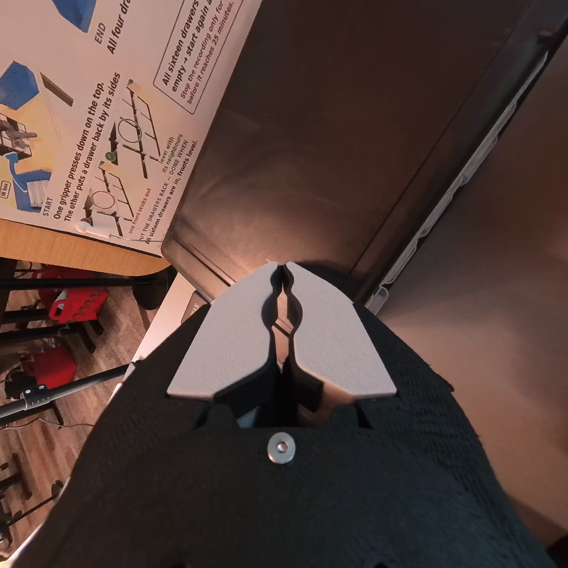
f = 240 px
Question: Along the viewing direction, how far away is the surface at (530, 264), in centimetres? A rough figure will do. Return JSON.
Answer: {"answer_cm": 25}

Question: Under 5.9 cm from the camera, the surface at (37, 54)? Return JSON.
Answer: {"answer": false}

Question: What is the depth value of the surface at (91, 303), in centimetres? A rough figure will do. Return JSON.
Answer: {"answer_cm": 182}

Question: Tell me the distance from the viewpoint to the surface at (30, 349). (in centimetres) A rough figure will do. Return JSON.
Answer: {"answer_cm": 209}

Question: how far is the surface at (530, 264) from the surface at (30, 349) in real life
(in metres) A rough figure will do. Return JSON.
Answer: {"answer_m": 3.15}

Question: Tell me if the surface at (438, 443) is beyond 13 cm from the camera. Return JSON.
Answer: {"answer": false}

